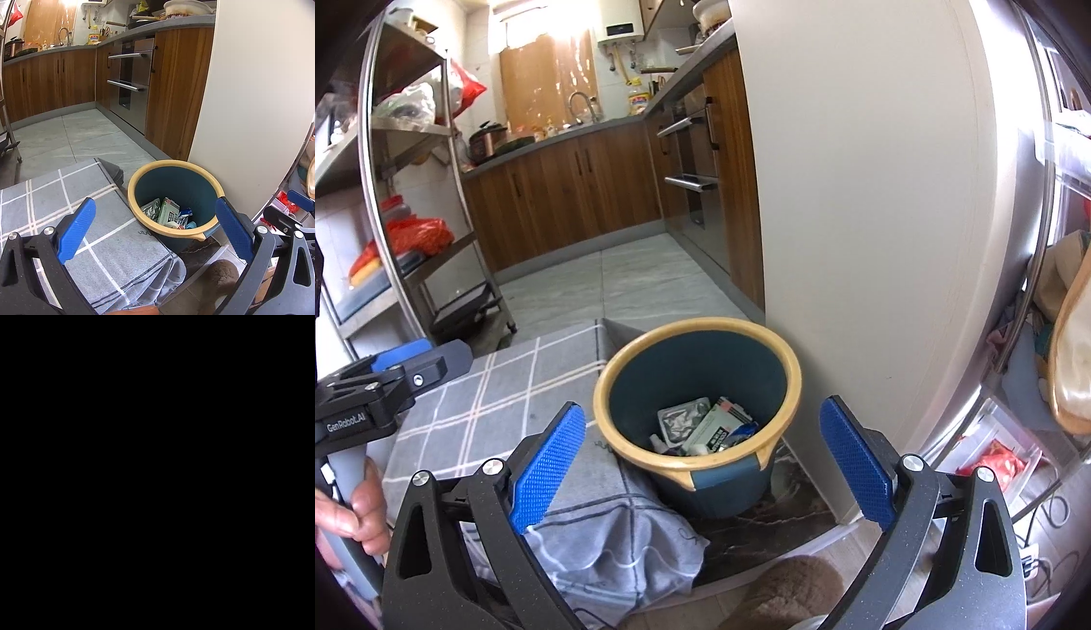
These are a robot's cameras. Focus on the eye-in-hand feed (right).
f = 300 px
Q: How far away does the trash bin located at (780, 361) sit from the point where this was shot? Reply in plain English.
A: The range from the camera to the trash bin located at (780, 361) is 14.9 inches.
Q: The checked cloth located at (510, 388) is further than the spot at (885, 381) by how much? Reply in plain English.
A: From the camera, the checked cloth located at (510, 388) is more distant than the spot at (885, 381) by 7.6 inches.
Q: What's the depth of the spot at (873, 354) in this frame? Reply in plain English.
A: From where the picture was taken, the spot at (873, 354) is about 10.1 inches away.
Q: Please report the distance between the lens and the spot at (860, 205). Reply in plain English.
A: The distance from the camera to the spot at (860, 205) is 8.5 inches.
